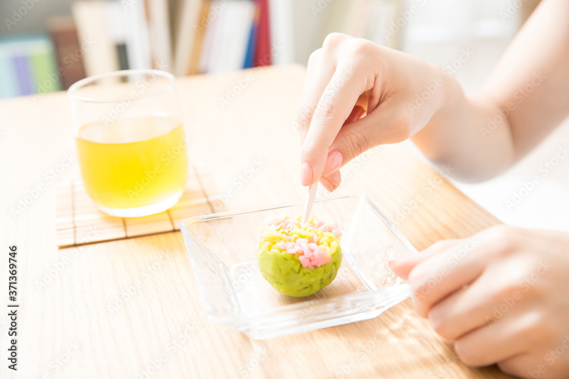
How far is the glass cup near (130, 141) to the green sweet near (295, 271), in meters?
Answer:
0.15 m
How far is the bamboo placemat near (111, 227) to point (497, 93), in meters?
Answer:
0.32 m
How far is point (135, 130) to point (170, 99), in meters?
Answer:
0.03 m
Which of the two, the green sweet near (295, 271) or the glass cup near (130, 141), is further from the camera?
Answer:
The glass cup
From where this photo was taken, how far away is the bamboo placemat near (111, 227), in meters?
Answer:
0.50 m
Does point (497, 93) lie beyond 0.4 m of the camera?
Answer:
Yes
